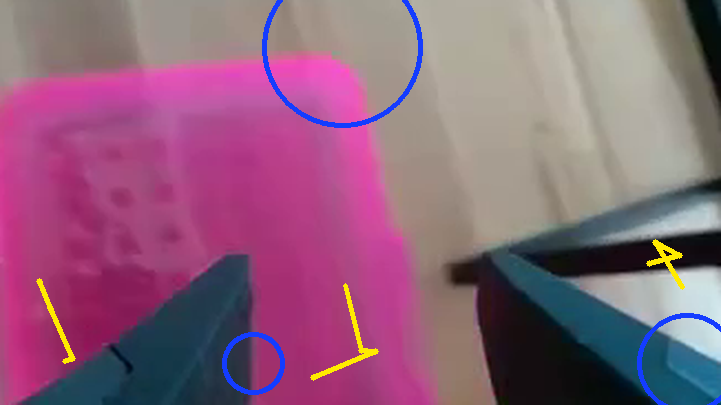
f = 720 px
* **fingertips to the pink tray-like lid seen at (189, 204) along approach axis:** 0.16 m
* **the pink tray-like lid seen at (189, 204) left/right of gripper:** Left
